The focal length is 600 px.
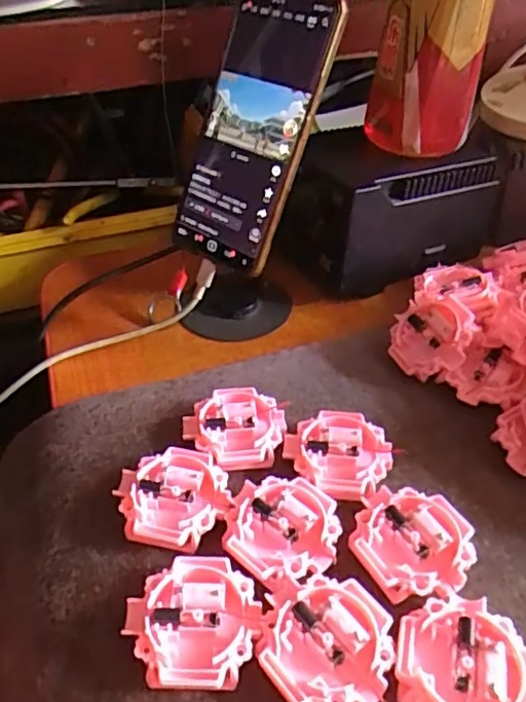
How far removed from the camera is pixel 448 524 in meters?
0.28

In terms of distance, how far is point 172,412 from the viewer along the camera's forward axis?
35.6 cm

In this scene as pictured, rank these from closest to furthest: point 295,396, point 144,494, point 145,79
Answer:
1. point 144,494
2. point 295,396
3. point 145,79

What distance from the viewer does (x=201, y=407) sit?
340 millimetres

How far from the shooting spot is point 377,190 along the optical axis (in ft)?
1.32

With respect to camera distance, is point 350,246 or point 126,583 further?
point 350,246

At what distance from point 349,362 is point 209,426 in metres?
0.11

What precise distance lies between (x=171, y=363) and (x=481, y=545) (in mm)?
217

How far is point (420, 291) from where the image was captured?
1.359 feet

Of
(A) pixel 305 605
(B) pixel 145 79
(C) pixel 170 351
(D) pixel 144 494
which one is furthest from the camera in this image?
(B) pixel 145 79

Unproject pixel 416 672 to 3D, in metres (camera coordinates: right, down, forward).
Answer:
(0.059, 0.124, 0.236)

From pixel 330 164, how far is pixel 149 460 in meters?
0.27

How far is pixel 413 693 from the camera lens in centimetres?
23.2

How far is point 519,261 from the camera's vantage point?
427mm

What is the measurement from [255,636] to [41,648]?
0.09m

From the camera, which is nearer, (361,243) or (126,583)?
(126,583)

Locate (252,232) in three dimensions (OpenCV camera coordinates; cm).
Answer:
(-0.7, -7.3, 37.1)

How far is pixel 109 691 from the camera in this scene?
0.24 meters

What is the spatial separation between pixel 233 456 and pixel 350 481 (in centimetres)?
6.1

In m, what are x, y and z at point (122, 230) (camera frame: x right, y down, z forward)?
(-0.124, -0.106, 0.528)

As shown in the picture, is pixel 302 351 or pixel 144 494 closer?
pixel 144 494

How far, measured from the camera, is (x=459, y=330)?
1.184 ft

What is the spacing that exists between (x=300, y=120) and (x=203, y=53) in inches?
6.34
